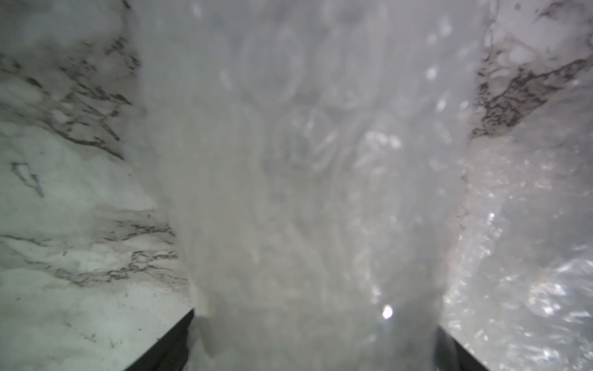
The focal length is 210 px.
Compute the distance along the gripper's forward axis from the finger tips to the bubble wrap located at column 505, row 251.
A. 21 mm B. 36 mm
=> B.
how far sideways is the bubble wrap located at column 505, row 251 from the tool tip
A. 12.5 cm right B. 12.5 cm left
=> A.
